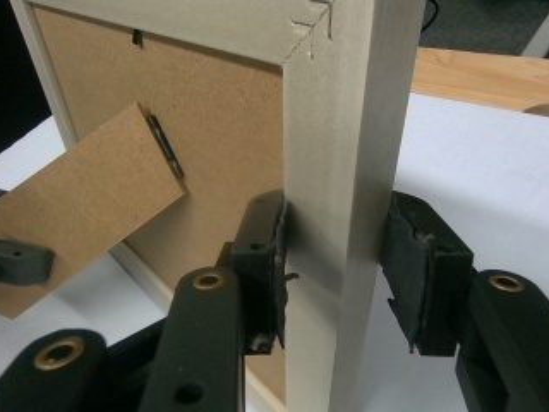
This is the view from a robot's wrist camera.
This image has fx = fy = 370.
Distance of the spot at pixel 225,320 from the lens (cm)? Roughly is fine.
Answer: Roughly 6 centimetres.
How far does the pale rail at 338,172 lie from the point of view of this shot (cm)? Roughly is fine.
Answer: I'd estimate 8 centimetres.
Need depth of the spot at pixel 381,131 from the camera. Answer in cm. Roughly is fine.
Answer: It's about 8 centimetres away.
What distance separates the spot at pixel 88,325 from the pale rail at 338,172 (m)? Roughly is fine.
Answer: About 0.26 metres apart.
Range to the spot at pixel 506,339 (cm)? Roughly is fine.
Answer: Around 5 centimetres.
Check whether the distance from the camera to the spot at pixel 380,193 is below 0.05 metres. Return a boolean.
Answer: False
